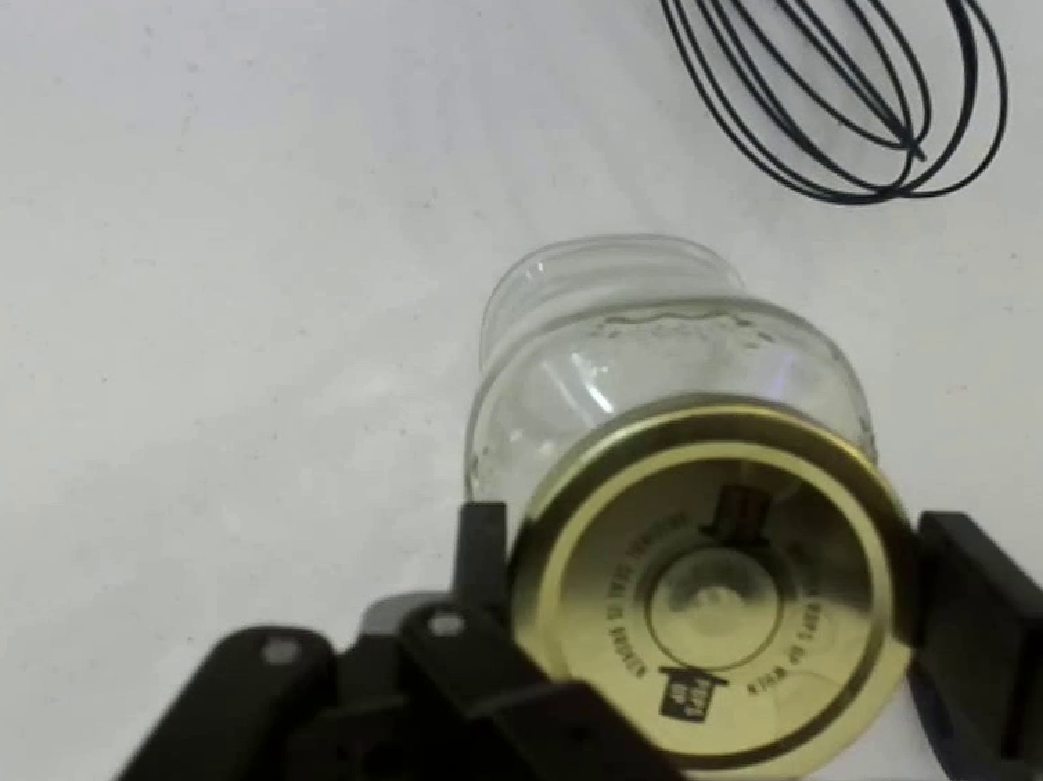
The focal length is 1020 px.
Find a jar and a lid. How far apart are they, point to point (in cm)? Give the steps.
Jar: pixel (668, 424), depth ≈ 15.4 cm
Lid: pixel (711, 553), depth ≈ 15.8 cm
Offset in the image plane ≈ 2.1 cm
Depth offset = 15.8 − 15.4 = 0.4 cm
Distance = √(offset in the image plane² + depth offset²) = √(2.1² + 0.4²) = 2.1 cm
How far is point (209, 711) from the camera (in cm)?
10.2
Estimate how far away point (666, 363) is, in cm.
16.7
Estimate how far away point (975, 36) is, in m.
0.301
